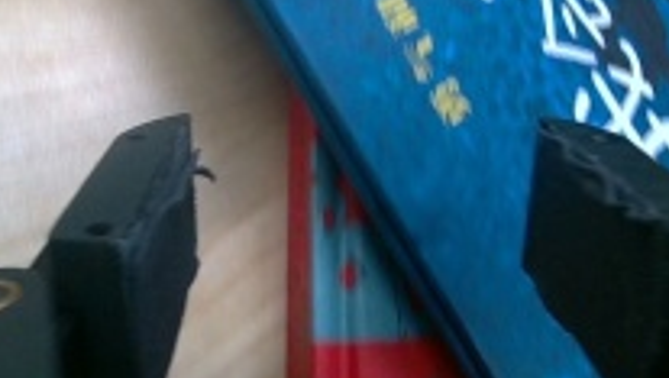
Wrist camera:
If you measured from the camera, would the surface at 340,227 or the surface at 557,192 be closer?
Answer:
surface at 557,192
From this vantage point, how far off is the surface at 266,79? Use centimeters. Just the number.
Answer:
14.3
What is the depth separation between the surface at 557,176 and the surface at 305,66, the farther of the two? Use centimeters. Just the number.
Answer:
2.4
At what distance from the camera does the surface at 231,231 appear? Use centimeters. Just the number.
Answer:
13.2
